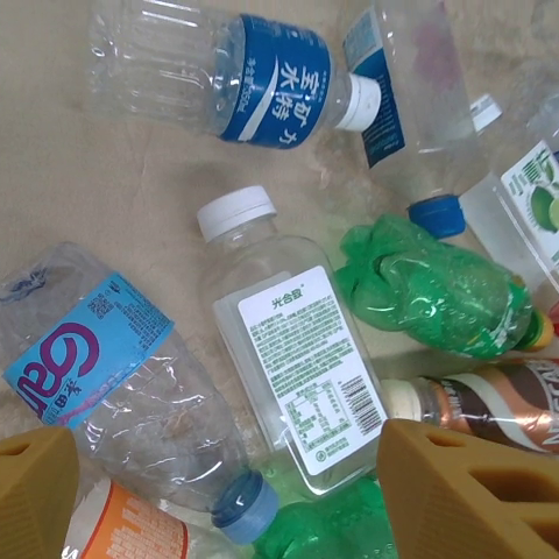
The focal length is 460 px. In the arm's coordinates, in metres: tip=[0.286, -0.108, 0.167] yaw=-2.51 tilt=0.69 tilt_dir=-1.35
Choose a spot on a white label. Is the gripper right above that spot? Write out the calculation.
White label: at (311, 361)
Going straight down, the gripper lands at: (144, 396)
Gap right in the image: about 0.084 m
Gap up in the image: about 0.015 m
Image right, in the arm's axes = (cos(yaw), sin(yaw)) = (cos(-2.51), sin(-2.51)) = (-0.807, -0.590)
Image up, in the arm's axes = (-sin(yaw), cos(yaw)) = (0.590, -0.807)
Move = gap right * image right + gap up * image up = 0.084 * (-0.807, -0.590) + 0.015 * (0.590, -0.807) = (-0.059, -0.062) m
Target = tip + move = (0.286, -0.108) + (-0.059, -0.062) = (0.227, -0.170) m
Length of the move = sqrt((-0.059)^2 + (-0.062)^2) = 0.086 m
Lined up (within 0.02 m)? 0.086 >= 0.02, so no
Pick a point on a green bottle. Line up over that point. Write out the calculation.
Green bottle: at (415, 284)
Going straight down, the gripper lands at: (144, 396)
Gap right in the image: about 0.133 m
Gap up in the image: about 0.054 m
Image right, in the arm's axes = (cos(yaw), sin(yaw)) = (cos(-2.51), sin(-2.51)) = (-0.807, -0.590)
Image up, in the arm's axes = (-sin(yaw), cos(yaw)) = (0.590, -0.807)
Move = gap right * image right + gap up * image up = 0.133 * (-0.807, -0.590) + 0.054 * (0.590, -0.807) = (-0.075, -0.122) m
Target = tip + move = (0.286, -0.108) + (-0.075, -0.122) = (0.211, -0.230) m
Length of the move = sqrt((-0.075)^2 + (-0.122)^2) = 0.143 m
Lined up before the move (within 0.02 m)? 0.143 >= 0.02, so no
